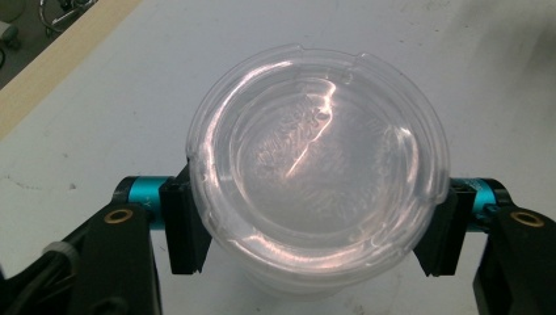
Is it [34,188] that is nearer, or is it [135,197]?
[135,197]

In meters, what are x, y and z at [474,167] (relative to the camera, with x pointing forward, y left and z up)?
(0.245, -0.170, -0.008)

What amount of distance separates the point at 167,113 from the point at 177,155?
1.82 inches

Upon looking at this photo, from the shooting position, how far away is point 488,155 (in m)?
0.249

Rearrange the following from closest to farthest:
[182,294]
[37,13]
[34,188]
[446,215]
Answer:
[446,215] < [182,294] < [34,188] < [37,13]

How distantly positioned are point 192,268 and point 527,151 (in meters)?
0.299

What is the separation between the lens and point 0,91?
30.8 cm

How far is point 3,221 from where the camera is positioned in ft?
0.780

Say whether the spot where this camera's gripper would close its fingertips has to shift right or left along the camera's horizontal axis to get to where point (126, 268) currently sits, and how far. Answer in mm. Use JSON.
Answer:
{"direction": "left", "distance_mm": 39}

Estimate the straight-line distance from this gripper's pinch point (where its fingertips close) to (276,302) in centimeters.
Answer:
14.0

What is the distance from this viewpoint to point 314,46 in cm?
29.6

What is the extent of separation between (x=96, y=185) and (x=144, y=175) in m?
0.043

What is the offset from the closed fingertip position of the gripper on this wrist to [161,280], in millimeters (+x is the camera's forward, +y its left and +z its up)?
(104, 99, -87)

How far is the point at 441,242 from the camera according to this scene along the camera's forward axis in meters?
0.084

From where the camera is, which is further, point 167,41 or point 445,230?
point 167,41

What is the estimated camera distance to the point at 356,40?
298mm

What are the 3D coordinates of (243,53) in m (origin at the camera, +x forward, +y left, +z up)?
(0.295, 0.036, 0.108)

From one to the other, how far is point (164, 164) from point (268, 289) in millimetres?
137

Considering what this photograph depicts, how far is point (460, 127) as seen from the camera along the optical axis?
25.8 cm

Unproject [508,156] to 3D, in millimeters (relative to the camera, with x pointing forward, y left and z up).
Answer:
(248, -202, 1)

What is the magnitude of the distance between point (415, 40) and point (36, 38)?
1.472 meters

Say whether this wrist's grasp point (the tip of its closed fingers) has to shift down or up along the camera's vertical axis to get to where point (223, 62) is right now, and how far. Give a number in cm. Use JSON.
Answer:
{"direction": "up", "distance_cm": 10.5}

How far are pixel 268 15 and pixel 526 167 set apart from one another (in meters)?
0.289

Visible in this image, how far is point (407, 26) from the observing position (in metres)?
0.303

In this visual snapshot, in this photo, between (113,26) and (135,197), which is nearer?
(135,197)

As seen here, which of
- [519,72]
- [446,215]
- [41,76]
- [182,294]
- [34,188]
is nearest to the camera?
[446,215]

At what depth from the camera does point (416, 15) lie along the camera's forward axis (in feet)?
1.011
